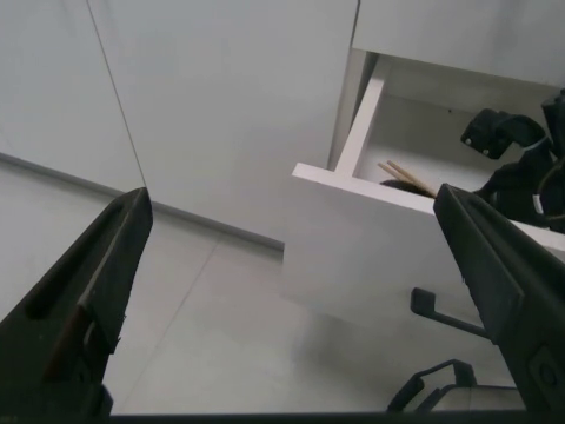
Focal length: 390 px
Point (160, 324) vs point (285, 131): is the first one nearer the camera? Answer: no
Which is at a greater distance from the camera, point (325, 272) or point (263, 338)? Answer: point (263, 338)
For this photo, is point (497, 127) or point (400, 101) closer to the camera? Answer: point (497, 127)
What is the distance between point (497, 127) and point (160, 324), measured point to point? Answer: 70.4 cm
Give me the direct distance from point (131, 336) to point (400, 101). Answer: 70.1 cm
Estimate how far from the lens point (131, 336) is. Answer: 78.0 cm
